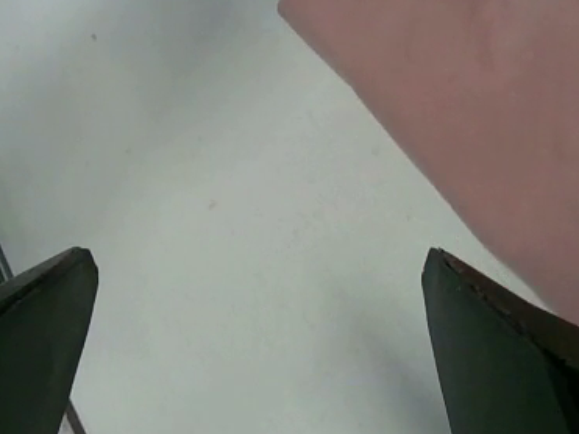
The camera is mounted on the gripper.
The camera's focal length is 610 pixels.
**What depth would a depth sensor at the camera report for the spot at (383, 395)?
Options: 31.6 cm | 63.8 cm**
31.6 cm

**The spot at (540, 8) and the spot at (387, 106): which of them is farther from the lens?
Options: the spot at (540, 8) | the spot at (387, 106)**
the spot at (387, 106)

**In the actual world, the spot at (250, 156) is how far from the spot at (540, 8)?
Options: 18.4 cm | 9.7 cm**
18.4 cm

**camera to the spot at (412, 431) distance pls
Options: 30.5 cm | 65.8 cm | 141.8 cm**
30.5 cm

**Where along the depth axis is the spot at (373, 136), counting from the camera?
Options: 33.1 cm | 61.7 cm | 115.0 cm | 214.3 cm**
33.1 cm

